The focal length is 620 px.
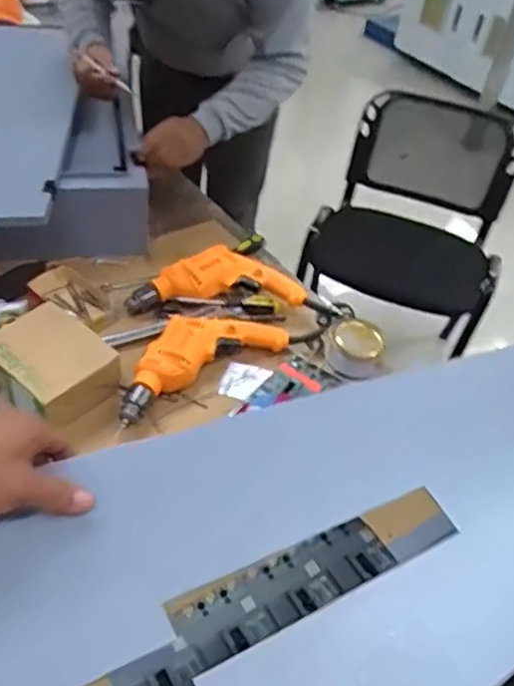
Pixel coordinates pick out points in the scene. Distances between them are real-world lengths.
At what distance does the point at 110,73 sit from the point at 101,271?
360mm

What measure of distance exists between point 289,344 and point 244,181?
769 millimetres

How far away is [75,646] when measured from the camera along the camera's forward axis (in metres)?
0.39

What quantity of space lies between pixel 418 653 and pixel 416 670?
1.4 cm

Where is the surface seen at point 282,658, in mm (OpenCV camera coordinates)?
(18, 227, 443)

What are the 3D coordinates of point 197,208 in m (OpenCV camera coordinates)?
(-0.135, -0.305, 1.405)

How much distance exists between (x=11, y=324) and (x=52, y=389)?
7.43 inches

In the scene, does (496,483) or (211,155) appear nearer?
(496,483)

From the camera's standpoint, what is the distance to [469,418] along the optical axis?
80.9 cm

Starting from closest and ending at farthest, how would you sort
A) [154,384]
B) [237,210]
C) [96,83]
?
[154,384]
[96,83]
[237,210]

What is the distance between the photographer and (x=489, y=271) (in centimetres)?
183.5

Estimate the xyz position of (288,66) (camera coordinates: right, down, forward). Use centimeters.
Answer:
(6.3, -55.9, 125.8)

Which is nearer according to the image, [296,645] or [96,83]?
[296,645]

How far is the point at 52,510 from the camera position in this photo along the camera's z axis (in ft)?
1.43

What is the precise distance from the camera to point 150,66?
154.0 cm

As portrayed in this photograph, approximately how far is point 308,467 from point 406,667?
0.940 ft

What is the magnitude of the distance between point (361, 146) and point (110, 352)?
128.1cm

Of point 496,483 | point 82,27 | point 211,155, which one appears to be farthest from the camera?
point 211,155

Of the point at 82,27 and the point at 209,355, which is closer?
the point at 209,355

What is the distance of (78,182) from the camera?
1117mm

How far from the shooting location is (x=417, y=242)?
1883mm

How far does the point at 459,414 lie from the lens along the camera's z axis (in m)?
0.80

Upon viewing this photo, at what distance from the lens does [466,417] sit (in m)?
0.81
